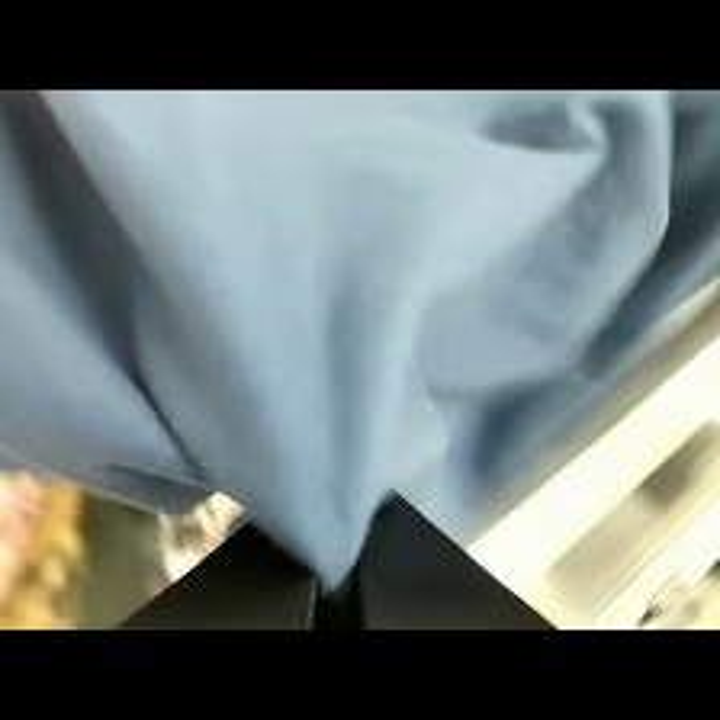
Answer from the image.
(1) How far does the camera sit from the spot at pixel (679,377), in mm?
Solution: 525 mm.
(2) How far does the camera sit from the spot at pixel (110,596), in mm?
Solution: 346 mm.
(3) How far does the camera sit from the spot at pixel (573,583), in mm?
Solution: 477 mm.
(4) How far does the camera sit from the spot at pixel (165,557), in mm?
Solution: 357 mm.
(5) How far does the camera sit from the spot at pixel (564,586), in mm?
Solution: 473 mm.
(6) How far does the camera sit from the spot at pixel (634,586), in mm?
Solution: 490 mm.
